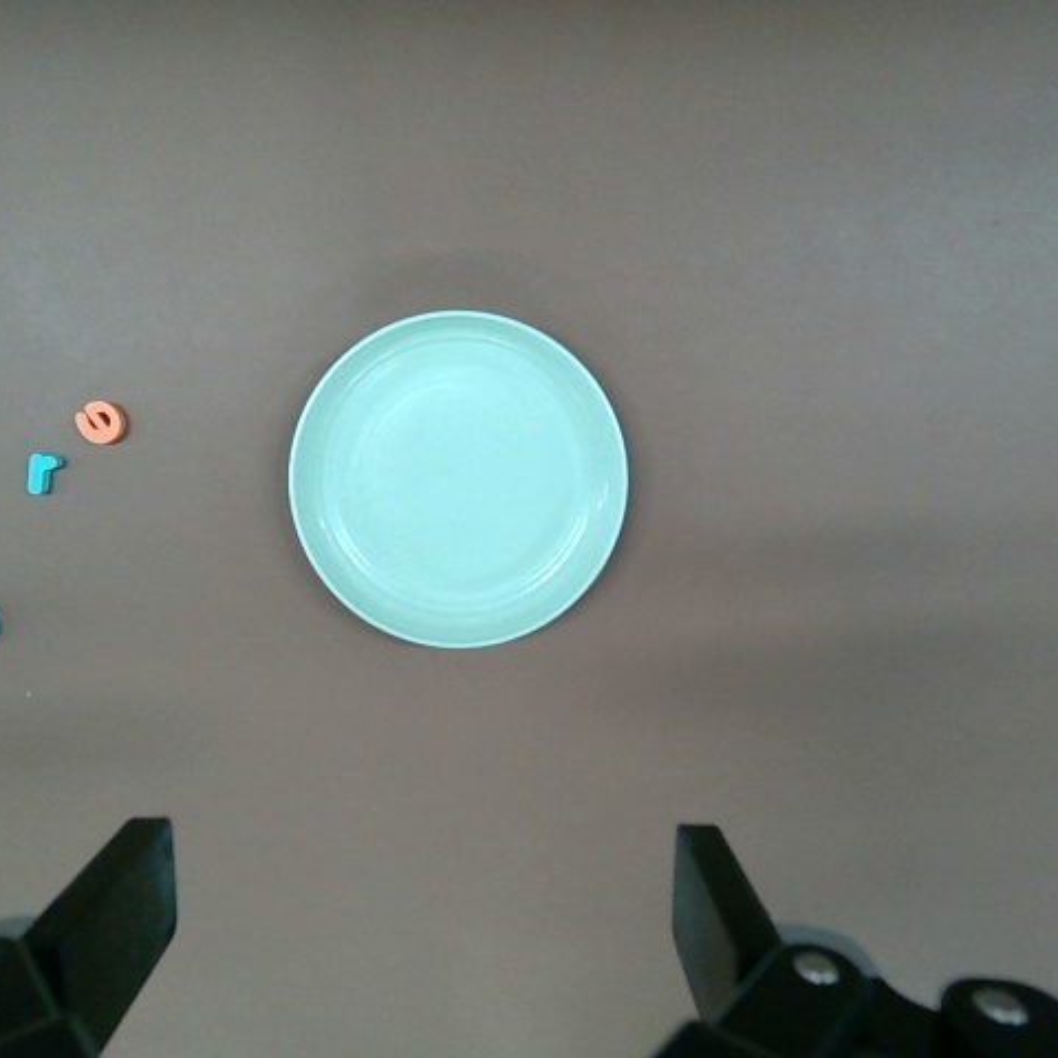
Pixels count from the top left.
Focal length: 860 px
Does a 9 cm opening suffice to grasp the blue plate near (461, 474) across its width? No.
